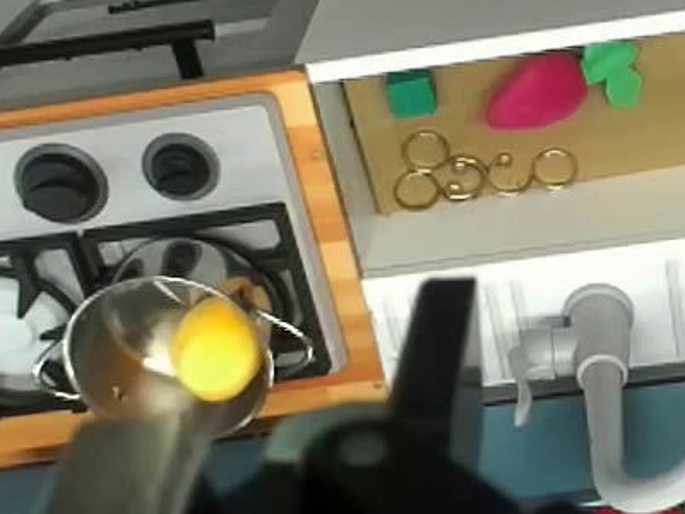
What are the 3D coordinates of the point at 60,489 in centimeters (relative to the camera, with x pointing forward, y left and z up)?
(11.6, 2.3, -2.0)

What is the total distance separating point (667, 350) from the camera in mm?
912

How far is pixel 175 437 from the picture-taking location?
120mm

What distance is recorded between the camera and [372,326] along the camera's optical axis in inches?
37.09

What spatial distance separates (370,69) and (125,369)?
259 millimetres

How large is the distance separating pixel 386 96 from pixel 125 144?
0.181m

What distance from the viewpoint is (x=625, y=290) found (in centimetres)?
89.1

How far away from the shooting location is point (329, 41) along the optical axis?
0.899 metres

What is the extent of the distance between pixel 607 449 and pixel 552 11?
0.302 meters

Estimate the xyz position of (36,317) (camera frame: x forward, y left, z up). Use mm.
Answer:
(948, 207, -41)

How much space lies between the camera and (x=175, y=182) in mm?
882

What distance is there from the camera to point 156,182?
2.894ft

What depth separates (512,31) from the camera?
0.831 meters

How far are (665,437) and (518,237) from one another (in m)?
0.206

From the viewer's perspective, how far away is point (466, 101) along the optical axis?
3.010 feet

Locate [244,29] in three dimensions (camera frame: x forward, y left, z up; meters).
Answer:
(0.968, 0.071, 0.170)
